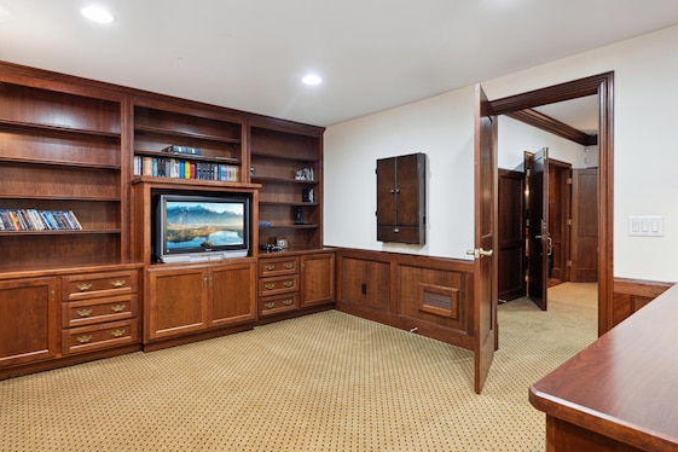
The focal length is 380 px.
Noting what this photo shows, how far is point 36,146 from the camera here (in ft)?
10.8

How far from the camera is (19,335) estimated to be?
2.75 meters

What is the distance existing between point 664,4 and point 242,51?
102 inches

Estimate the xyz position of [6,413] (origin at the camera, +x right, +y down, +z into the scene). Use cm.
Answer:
(-201, 114, 224)

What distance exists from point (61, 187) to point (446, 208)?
3.61 m

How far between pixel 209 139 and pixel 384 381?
9.86 ft

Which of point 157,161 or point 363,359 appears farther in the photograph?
point 157,161

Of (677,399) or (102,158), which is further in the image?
(102,158)

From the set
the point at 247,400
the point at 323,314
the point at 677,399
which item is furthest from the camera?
the point at 323,314

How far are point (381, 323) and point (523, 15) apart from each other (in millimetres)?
3124

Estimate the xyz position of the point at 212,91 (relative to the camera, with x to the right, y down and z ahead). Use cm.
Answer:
(-121, -128, 357)

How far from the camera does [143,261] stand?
3.32m

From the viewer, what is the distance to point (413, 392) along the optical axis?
257 cm

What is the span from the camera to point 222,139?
416 centimetres

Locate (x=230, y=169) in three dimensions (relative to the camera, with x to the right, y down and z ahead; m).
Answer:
(-1.23, -0.63, 4.25)

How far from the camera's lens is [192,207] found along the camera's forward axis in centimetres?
367

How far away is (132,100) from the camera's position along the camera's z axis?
11.5 feet

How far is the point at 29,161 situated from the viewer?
311 cm

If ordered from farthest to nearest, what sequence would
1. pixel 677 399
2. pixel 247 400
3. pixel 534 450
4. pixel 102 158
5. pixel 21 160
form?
pixel 102 158, pixel 21 160, pixel 247 400, pixel 534 450, pixel 677 399

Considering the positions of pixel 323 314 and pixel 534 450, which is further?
pixel 323 314

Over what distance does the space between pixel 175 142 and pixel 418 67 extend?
2.71m

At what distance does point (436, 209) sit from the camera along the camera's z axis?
3.76 meters

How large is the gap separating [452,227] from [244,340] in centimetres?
230
